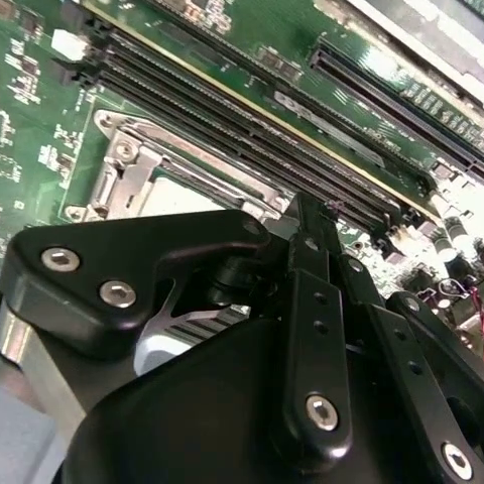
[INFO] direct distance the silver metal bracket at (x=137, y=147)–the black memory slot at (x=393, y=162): 105 mm.
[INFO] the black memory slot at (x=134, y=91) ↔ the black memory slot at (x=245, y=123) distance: 44 mm.
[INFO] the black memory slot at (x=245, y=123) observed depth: 159 mm.
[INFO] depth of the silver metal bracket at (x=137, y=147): 165 mm.
